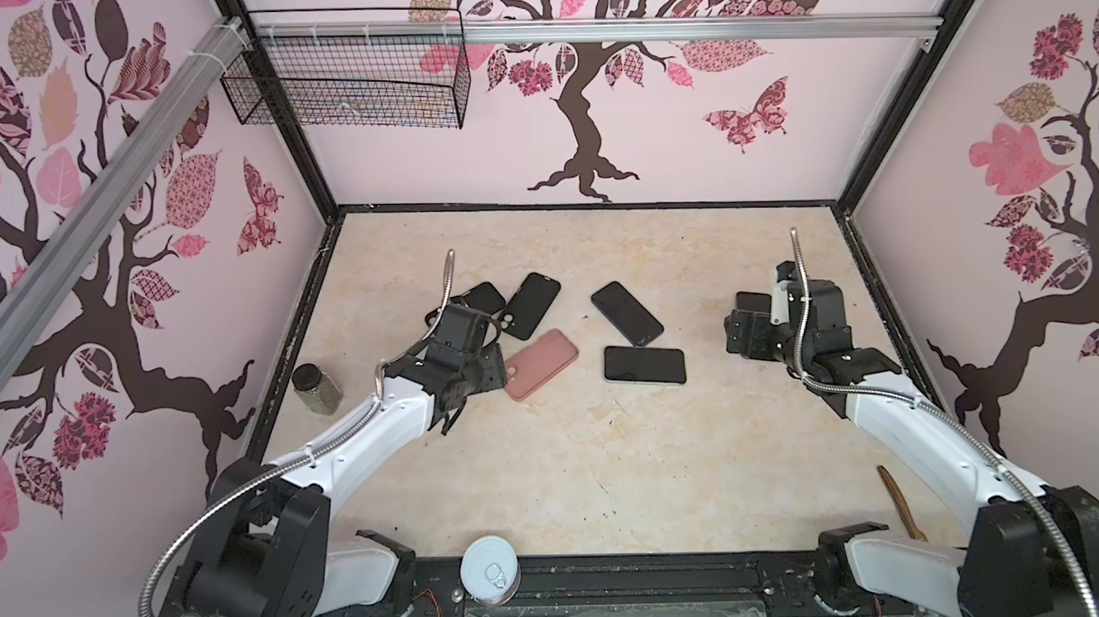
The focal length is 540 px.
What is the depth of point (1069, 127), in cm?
73.2
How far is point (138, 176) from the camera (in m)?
0.670
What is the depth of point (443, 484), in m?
0.861
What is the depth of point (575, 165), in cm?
120.9
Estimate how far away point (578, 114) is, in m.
1.116
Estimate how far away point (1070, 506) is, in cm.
42.3
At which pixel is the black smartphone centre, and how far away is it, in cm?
(614, 300), 108.2 cm
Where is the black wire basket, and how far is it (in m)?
(411, 82), 0.821 m
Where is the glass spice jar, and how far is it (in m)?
(309, 383), 0.858 m
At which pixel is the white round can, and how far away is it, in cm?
(490, 570), 72.2 cm
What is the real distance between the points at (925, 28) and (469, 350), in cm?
94.8
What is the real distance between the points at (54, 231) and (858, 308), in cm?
123.1
